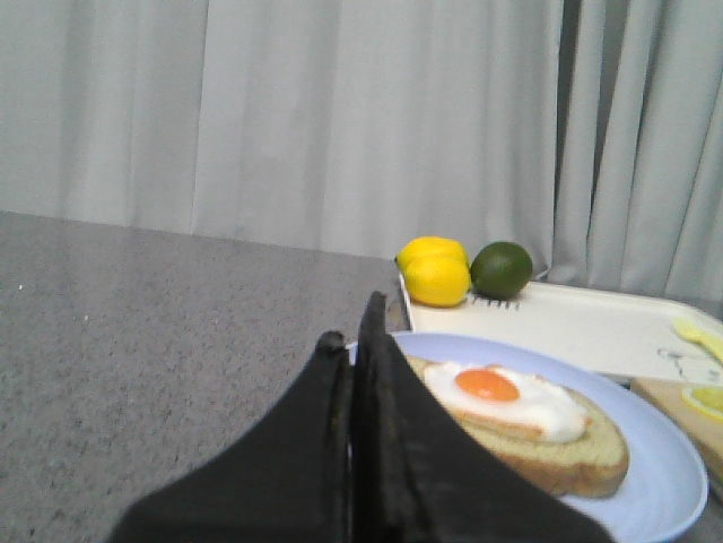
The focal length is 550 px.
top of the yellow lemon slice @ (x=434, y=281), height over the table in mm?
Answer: About 49 mm.
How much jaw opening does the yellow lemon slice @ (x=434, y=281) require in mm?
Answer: About 71 mm.
